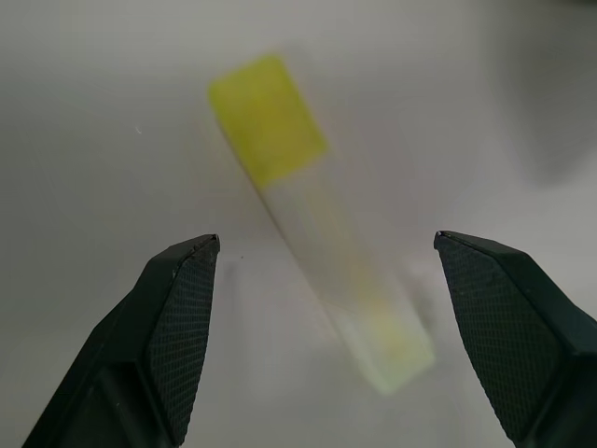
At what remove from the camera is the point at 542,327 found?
0.203ft

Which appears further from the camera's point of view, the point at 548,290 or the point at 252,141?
the point at 252,141

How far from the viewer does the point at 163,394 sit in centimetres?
6.3

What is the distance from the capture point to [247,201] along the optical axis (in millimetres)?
119

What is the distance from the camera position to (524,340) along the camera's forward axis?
6.6 cm

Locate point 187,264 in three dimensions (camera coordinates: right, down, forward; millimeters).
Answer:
(-22, 9, 78)

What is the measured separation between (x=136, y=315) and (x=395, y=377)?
92 mm

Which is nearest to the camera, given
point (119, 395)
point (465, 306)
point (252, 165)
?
point (119, 395)

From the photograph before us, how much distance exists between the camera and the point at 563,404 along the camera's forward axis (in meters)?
0.059

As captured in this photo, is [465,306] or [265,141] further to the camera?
[265,141]

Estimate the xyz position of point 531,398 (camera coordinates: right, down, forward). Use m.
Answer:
(0.042, 0.031, 0.064)

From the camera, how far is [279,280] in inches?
4.70

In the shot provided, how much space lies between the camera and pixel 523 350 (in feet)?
0.216

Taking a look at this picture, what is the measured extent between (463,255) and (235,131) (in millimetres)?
77

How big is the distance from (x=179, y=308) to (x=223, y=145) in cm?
6.3

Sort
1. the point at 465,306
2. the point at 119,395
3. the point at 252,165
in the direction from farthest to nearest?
the point at 252,165
the point at 465,306
the point at 119,395

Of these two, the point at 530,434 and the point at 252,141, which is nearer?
the point at 530,434

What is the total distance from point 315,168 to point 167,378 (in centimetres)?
8.0

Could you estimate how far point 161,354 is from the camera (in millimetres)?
63

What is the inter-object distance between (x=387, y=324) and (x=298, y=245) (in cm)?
4.0

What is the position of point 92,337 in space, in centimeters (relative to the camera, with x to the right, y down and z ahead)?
(-3.4, 1.9, 6.2)

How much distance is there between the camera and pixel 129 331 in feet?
0.200

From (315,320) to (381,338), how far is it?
0.023 meters
